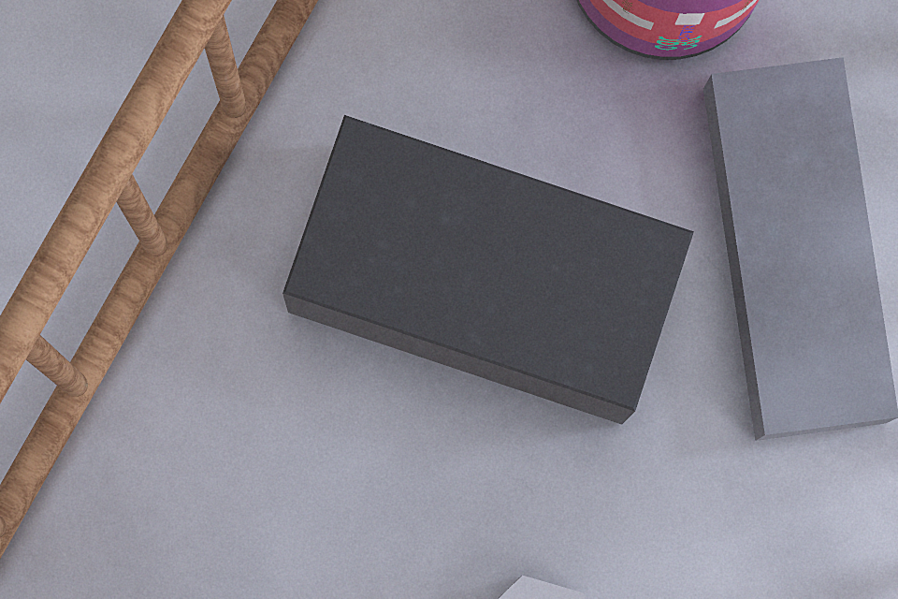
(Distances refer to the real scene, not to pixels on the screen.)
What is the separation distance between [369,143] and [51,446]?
131mm

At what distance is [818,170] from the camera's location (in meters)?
0.813

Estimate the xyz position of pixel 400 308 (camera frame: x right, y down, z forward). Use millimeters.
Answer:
(-14, 3, 779)

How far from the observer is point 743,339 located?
82.1cm

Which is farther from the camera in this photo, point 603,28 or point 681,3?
point 603,28

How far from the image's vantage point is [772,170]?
31.98 inches

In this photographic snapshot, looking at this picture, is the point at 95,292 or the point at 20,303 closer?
the point at 20,303

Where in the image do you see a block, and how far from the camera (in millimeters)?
[800, 249], 809 millimeters

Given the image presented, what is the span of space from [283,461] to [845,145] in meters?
0.193

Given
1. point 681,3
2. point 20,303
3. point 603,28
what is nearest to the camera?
point 20,303

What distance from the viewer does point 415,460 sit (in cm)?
82.0

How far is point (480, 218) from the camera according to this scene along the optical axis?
2.570 feet

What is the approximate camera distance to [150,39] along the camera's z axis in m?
0.835

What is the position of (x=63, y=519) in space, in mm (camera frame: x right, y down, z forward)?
(-115, 66, 816)

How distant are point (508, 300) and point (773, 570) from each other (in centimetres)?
12.0

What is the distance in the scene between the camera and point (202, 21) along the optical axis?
26.94 inches

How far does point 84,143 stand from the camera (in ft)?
2.724
